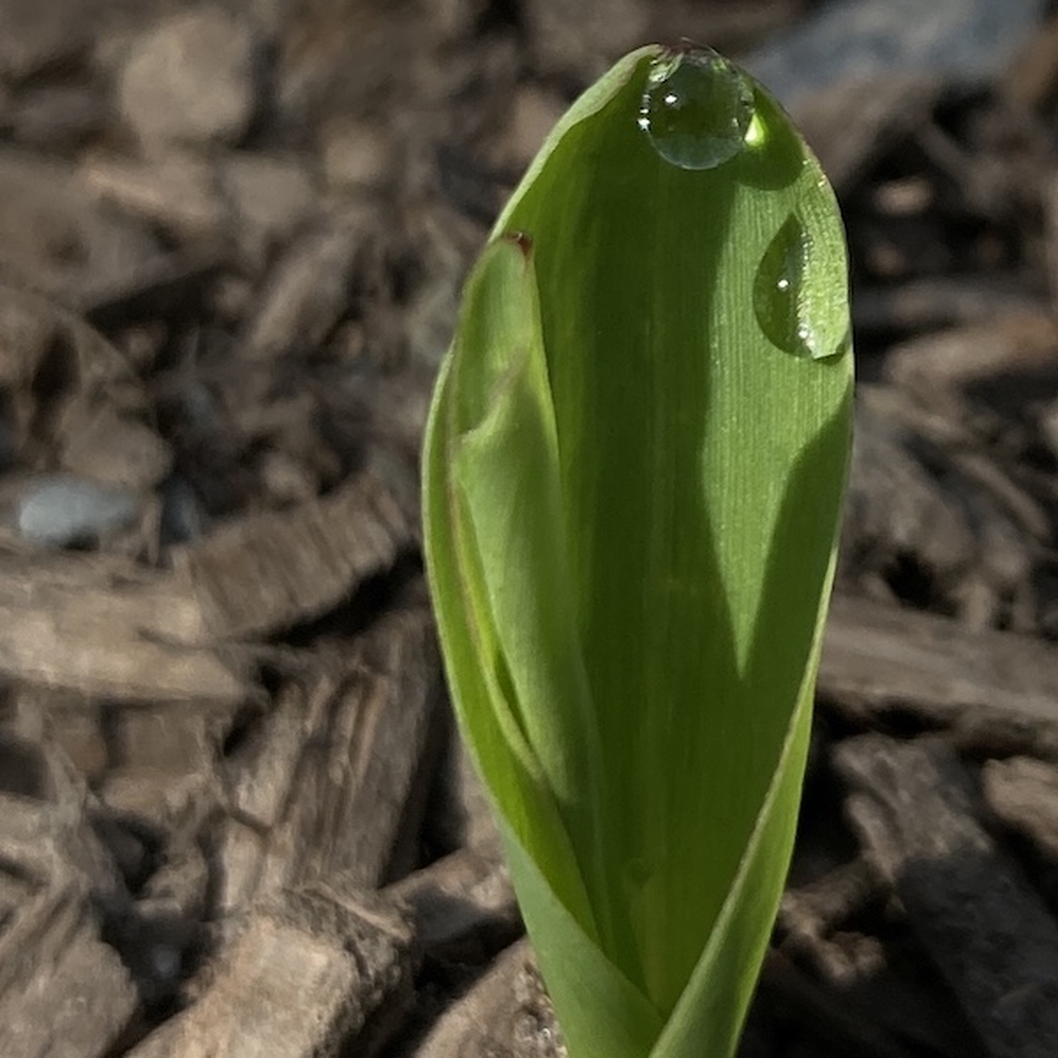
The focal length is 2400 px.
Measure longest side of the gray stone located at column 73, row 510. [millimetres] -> around 13 millimetres
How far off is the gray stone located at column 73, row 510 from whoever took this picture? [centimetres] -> around 26.5 centimetres
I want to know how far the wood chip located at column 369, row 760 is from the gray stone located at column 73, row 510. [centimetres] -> around 5.1 centimetres
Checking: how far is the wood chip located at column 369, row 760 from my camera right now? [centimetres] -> around 23.8 centimetres
